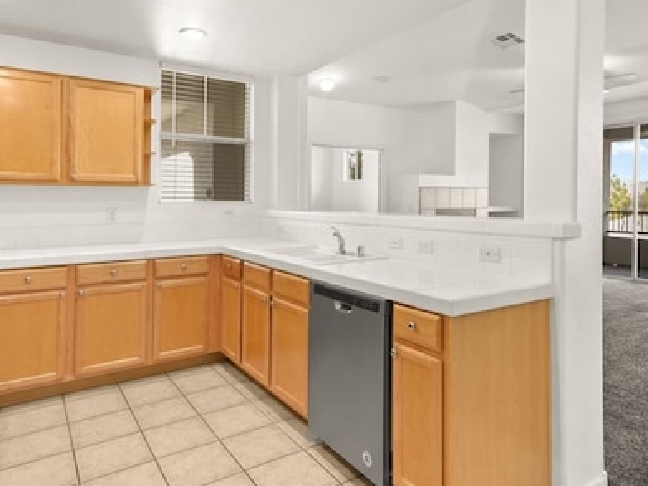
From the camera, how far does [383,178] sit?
7142 millimetres

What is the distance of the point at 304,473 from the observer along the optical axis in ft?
7.77

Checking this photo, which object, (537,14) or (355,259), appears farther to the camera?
(355,259)

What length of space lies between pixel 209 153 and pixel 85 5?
1.70 m

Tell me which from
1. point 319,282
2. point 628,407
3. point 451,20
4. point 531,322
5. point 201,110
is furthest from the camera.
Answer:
point 201,110

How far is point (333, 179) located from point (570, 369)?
476cm

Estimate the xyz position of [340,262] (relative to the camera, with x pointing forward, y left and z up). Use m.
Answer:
(2.88, -0.10, -0.11)

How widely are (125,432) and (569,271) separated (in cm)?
245

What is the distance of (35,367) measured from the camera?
3063 mm

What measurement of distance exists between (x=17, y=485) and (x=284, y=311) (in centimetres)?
147

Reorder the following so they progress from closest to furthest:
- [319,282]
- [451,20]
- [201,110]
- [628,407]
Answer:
1. [319,282]
2. [628,407]
3. [451,20]
4. [201,110]

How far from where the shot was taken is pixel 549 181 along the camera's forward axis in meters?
2.11

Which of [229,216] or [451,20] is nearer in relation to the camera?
[451,20]

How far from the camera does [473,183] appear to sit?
23.3 ft

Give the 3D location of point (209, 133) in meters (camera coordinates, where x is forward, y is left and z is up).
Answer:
(4.32, 1.05, 1.01)

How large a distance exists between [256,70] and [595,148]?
304 cm

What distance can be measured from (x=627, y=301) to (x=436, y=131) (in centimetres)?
330

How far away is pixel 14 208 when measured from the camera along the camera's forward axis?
3.46 metres

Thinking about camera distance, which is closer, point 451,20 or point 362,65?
point 451,20

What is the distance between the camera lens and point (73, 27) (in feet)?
10.3

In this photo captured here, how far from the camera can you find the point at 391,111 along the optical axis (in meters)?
7.11

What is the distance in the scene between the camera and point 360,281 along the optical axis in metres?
2.18

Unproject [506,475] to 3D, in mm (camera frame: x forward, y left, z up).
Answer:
(1984, -723, -910)
